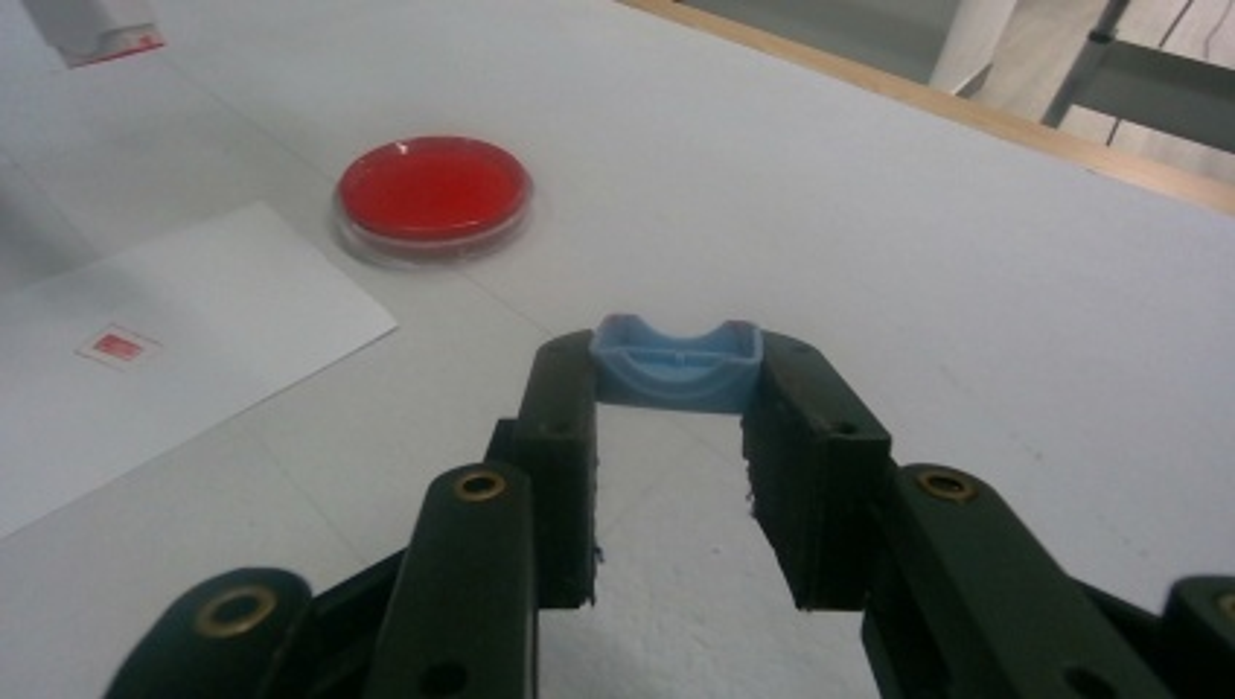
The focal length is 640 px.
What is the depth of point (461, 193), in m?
0.257
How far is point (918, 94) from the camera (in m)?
0.450
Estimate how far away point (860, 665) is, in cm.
14.9
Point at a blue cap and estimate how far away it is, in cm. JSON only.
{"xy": [677, 359], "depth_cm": 9.7}
